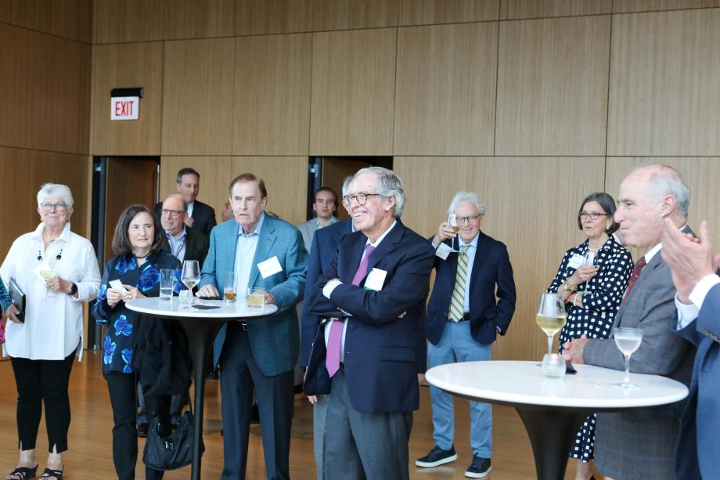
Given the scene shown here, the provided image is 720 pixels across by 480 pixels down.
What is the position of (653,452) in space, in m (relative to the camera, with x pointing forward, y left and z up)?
(2.58, -0.93, -0.67)

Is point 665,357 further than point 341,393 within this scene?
No

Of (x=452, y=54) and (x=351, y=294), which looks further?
(x=452, y=54)

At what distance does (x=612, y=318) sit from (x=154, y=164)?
6.93 meters

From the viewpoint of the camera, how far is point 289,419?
13.9 feet

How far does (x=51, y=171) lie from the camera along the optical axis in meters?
8.92

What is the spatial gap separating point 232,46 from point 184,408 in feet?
13.2

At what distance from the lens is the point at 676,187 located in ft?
8.38

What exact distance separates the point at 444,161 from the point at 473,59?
977 mm

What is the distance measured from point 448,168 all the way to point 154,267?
4.05 m

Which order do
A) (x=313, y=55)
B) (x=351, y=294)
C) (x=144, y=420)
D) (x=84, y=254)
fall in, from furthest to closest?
(x=313, y=55) > (x=144, y=420) > (x=84, y=254) > (x=351, y=294)

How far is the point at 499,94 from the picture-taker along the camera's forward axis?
24.6ft

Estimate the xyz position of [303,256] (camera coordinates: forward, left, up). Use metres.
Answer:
(4.32, 0.30, -0.09)

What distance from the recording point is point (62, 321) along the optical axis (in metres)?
4.49

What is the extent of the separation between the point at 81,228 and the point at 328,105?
3.31 metres

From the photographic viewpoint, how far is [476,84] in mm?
7578

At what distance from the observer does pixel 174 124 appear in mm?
8938

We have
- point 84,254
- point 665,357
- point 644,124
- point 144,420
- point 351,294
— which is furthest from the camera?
point 644,124

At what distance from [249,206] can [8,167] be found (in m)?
5.31

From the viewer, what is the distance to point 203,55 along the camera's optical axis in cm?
880

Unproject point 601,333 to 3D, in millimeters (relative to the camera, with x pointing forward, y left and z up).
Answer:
(4414, -1303, -503)

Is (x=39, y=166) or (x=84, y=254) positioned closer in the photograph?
(x=84, y=254)

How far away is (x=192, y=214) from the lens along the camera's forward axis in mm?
7234
